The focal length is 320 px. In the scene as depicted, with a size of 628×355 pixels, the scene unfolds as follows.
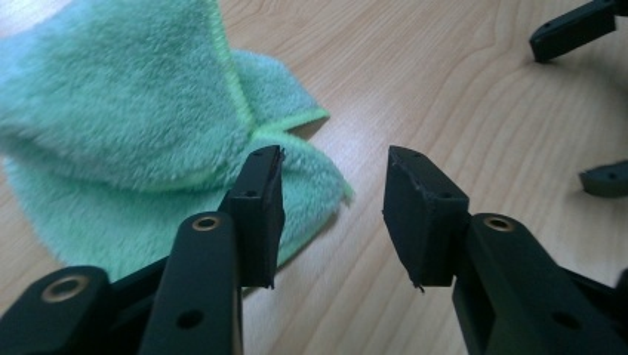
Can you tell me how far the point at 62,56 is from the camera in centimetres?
11.8

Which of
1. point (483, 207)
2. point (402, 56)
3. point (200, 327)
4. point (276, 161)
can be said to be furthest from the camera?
point (402, 56)

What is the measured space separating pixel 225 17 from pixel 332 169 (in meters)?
0.140

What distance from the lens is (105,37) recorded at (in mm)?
123

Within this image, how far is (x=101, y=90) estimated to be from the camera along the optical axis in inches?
4.88

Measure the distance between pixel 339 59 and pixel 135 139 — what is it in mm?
130

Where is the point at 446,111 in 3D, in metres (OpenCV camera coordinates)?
(0.078, -0.039, 0.188)

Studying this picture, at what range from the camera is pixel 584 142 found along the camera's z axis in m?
0.183

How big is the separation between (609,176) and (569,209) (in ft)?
0.073

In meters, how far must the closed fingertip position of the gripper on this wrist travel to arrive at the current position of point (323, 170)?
0.045

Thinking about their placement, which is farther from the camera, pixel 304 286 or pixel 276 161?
pixel 304 286

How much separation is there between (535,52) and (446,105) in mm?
76

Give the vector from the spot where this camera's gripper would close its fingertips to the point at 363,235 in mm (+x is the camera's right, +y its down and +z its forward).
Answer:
(13, 26, 40)

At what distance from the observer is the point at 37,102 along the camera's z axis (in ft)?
0.374

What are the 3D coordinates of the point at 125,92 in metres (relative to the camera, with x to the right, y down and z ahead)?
(-0.076, -0.034, 0.128)

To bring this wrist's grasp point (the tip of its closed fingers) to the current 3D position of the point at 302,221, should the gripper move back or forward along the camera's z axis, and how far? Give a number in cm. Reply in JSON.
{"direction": "forward", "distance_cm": 3.5}

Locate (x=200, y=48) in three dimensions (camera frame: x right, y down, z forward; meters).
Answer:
(-0.051, -0.058, 0.144)

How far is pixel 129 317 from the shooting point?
0.204 ft

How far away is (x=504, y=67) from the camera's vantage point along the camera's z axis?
0.681 ft

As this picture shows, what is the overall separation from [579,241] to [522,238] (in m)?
0.122

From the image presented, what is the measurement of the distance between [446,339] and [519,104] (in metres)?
0.145

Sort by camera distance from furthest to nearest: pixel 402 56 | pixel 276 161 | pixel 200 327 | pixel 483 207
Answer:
pixel 402 56 → pixel 483 207 → pixel 276 161 → pixel 200 327

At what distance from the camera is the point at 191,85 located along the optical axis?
5.63 inches

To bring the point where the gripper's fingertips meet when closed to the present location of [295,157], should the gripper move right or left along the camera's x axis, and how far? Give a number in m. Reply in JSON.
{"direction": "left", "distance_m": 0.019}

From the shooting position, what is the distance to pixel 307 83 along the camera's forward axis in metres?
0.194

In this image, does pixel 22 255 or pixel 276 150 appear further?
pixel 22 255

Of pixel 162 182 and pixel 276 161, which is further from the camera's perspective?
pixel 162 182
